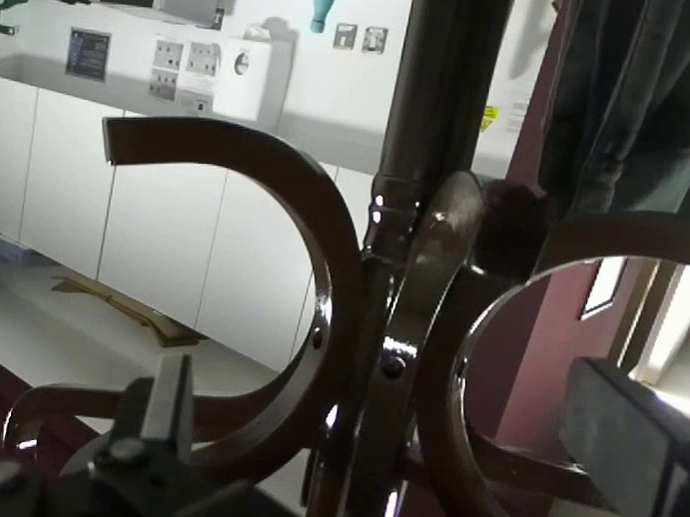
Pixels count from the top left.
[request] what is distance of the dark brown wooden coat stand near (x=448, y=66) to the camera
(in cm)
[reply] Maybe 29.4 centimeters.
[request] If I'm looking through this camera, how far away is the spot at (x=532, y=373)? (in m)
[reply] Approximately 1.797 meters.
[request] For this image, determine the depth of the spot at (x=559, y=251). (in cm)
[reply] I'd say 29.2 centimeters.
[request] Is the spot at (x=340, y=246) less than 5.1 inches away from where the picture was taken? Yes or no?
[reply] no
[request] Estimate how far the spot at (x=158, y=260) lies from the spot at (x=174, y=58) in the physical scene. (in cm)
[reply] About 92.9 centimeters, straight-line.
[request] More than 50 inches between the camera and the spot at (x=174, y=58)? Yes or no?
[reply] yes
